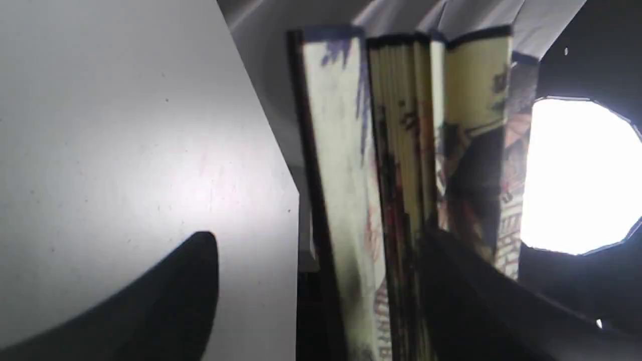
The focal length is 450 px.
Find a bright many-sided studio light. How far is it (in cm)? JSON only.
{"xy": [583, 196], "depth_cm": 246.2}
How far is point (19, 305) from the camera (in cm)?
14.0
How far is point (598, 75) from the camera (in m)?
3.403
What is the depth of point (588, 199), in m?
2.456
